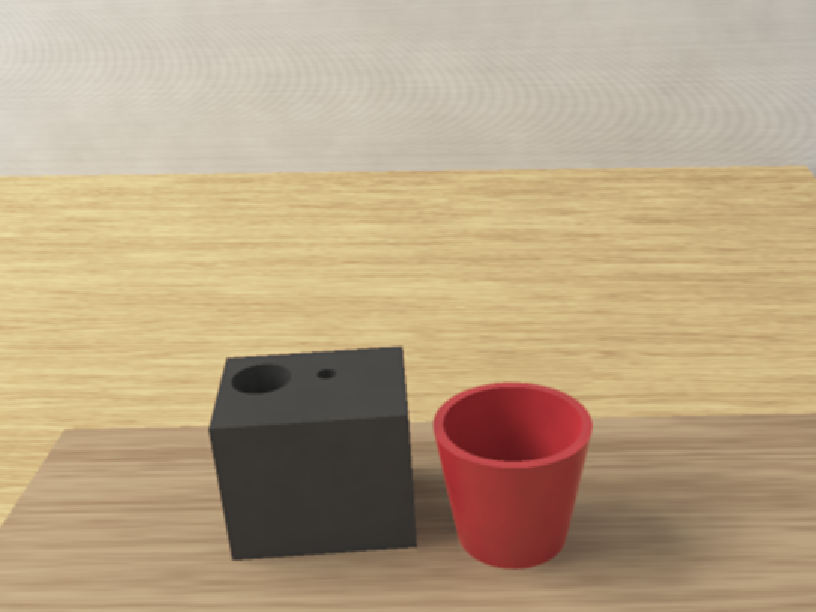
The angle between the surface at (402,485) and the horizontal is 90°.
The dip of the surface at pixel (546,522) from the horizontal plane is 81°.
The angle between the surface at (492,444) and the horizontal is 81°.
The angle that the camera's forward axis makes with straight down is 64°.
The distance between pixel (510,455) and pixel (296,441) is 11.5 cm.
